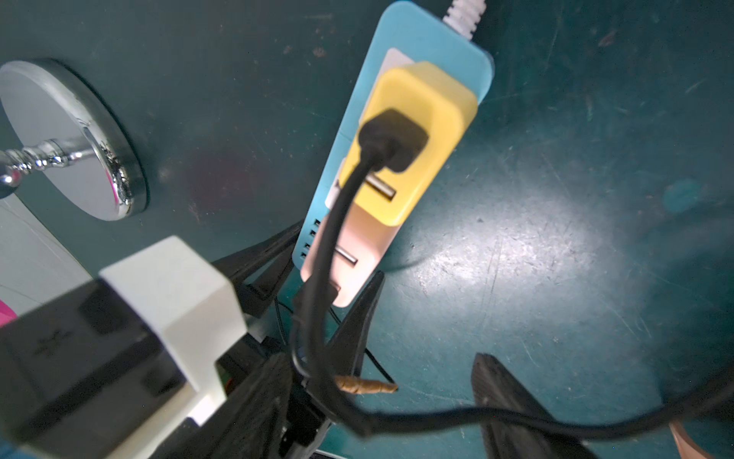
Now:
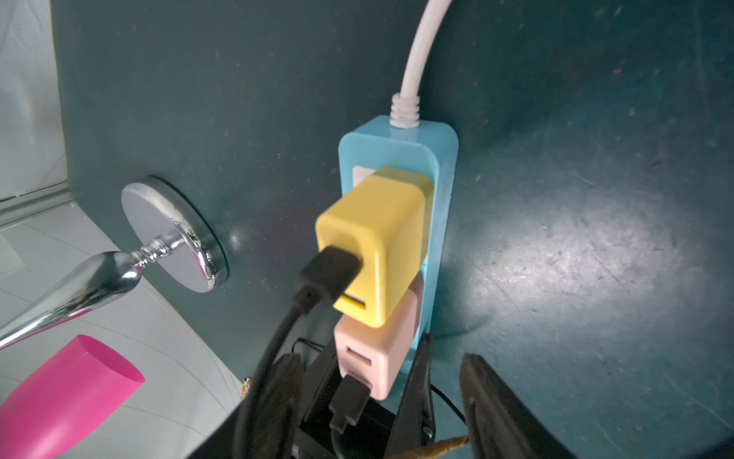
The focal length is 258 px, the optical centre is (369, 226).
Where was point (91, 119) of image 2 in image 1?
out of view
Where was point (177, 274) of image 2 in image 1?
[75, 194]
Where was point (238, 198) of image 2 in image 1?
[170, 100]
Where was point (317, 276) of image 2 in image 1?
moved
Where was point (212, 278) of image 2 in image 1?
[126, 203]
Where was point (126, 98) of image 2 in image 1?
out of view
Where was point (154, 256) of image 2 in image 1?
[43, 162]
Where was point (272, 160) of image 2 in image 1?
[217, 47]
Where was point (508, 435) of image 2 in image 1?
on the gripper
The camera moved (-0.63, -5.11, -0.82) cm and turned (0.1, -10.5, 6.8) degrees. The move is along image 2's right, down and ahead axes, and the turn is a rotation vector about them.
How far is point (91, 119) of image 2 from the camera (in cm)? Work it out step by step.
In image 1: out of view, so can't triangulate
Estimated depth ≈ 30.2 cm
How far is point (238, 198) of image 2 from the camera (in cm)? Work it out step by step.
In image 1: (170, 100)
Lens distortion: small, but non-square pixels can throw off triangulation
Estimated depth ≈ 23.4 cm
